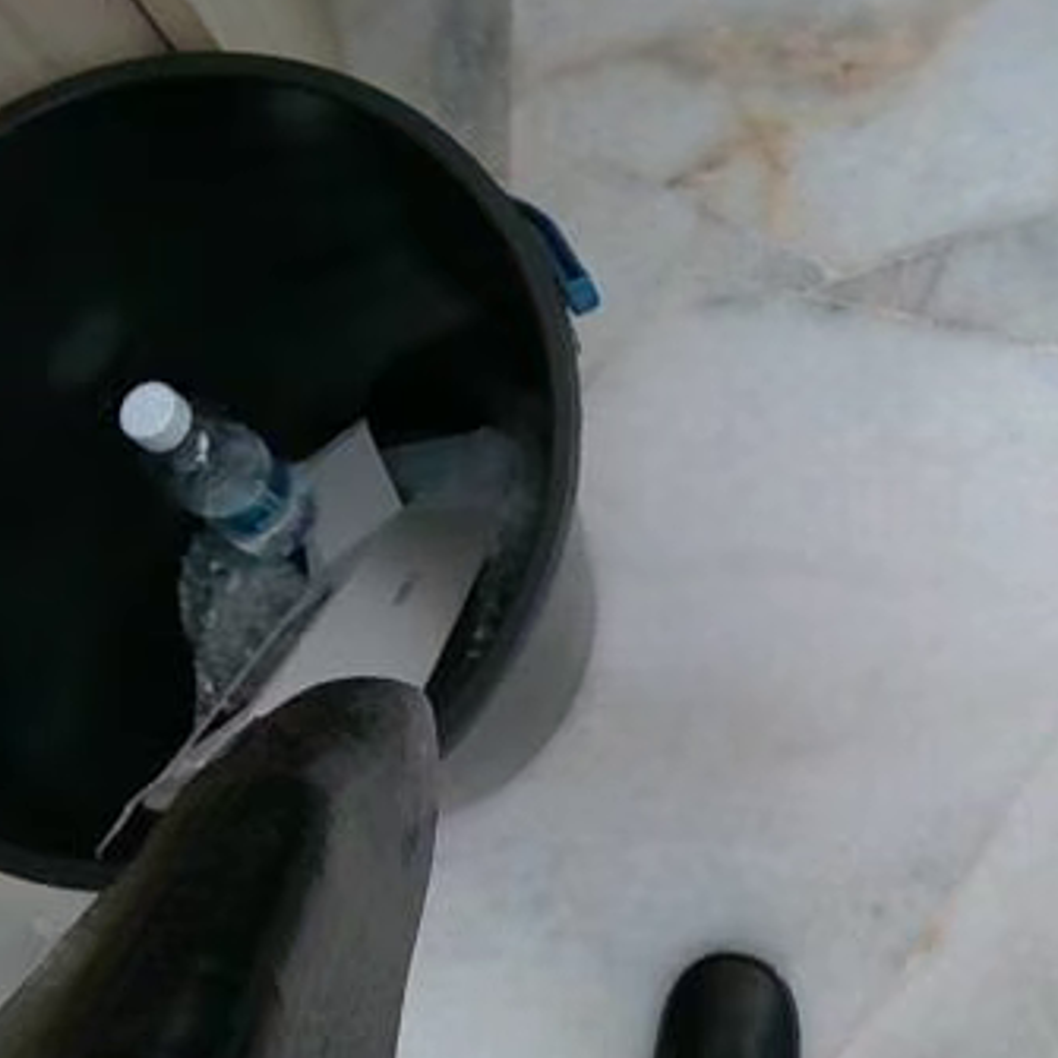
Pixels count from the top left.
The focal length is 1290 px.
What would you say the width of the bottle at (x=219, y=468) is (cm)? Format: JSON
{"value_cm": 4.8}

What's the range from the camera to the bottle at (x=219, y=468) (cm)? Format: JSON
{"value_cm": 61.5}

